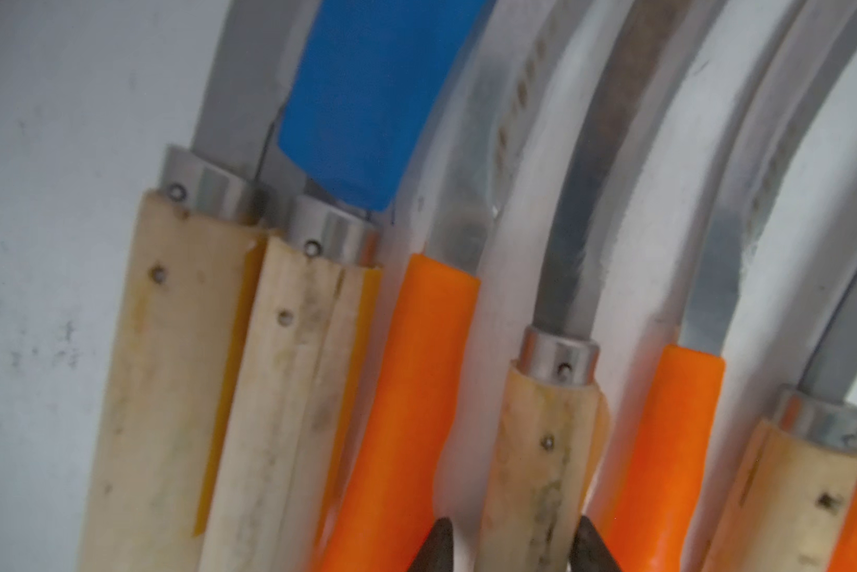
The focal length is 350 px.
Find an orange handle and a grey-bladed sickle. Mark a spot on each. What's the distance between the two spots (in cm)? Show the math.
Orange handle: pixel (662, 482), depth ≈ 8.2 cm
Grey-bladed sickle: pixel (666, 26), depth ≈ 6.9 cm
Gap across the image ≈ 9.0 cm
Depth gap = 8.2 - 6.9 = 1.3 cm
Distance = sqrt(gap across the image^2 + depth gap^2) = sqrt(9.0^2 + 1.3^2) = 9.1 cm
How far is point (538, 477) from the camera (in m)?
0.070
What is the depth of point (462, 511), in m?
0.093
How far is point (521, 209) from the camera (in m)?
0.078
